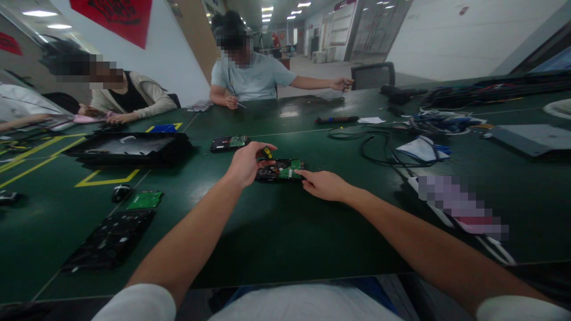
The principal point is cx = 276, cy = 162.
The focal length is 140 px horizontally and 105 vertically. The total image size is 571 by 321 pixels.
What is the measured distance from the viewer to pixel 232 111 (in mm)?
932

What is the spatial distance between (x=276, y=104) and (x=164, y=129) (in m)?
0.729

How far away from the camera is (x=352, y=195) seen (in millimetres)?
296

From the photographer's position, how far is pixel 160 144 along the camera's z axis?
526 millimetres

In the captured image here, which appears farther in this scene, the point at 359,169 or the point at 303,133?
the point at 303,133

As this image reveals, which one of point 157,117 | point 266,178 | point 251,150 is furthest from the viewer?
point 157,117

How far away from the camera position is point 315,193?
0.329 meters

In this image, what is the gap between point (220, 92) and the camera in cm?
105.5

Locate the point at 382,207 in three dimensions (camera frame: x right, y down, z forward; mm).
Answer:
(205, 116, 275)

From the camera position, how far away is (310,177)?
1.130 feet

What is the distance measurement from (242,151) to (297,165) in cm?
21.8

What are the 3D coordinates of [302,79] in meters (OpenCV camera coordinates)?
(0.188, -0.797, 1.019)

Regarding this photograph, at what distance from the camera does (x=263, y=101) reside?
45.07 inches

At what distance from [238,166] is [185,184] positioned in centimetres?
31.3

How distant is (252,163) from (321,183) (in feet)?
0.547

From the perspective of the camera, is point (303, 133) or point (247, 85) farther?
point (247, 85)

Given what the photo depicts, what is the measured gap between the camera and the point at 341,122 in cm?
66.2

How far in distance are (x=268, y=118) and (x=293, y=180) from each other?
599 millimetres

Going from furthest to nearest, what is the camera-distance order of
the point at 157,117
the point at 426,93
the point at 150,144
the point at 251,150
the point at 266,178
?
the point at 157,117
the point at 426,93
the point at 150,144
the point at 266,178
the point at 251,150

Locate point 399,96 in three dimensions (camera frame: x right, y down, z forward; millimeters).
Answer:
(717, -515, 824)

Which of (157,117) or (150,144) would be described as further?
(157,117)

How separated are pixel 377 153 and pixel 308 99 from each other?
0.770 metres

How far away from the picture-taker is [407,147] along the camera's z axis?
476 mm
